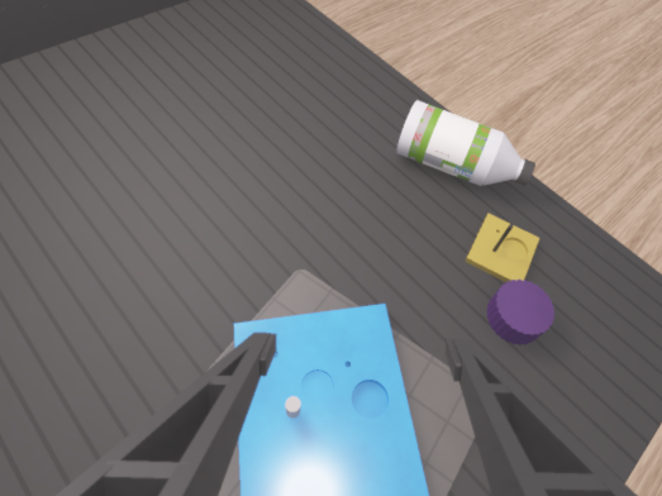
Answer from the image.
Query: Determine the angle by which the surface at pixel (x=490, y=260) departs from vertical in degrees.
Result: 89
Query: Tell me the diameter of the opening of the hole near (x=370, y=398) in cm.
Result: 3.3
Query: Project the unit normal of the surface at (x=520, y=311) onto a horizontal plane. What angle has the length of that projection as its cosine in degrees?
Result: 90
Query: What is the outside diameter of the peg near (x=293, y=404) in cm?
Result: 1.2
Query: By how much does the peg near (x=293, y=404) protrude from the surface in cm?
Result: 2.5
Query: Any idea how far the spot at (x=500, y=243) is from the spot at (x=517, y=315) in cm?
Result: 8.5
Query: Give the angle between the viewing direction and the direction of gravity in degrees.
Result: 31
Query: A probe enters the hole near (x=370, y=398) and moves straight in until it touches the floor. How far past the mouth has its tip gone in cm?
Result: 0.8
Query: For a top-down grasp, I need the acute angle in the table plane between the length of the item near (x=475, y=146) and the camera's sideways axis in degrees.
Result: 25
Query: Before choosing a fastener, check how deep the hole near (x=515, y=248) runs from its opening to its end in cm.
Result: 0.5
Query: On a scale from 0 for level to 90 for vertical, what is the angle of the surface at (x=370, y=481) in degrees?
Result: 0
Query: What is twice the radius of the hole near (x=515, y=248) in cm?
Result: 3.0
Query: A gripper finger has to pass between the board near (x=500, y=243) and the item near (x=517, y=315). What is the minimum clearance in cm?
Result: 0.6
